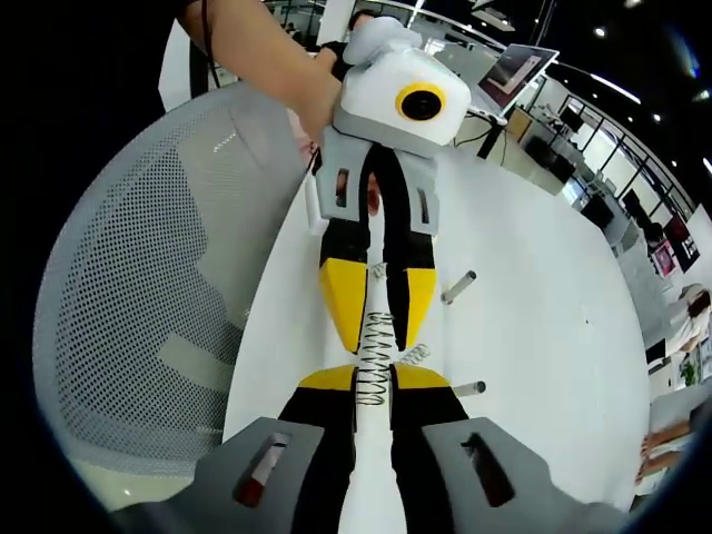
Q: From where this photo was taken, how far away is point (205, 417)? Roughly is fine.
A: 15 centimeters.
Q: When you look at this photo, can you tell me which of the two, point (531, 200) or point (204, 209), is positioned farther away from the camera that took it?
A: Point (531, 200).
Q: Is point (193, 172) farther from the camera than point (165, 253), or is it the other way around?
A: Point (193, 172).
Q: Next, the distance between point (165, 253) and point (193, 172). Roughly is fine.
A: 8 centimeters.
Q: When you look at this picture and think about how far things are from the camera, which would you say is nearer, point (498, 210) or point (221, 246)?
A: Point (221, 246).
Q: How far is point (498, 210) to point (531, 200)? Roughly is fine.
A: 22 centimeters.
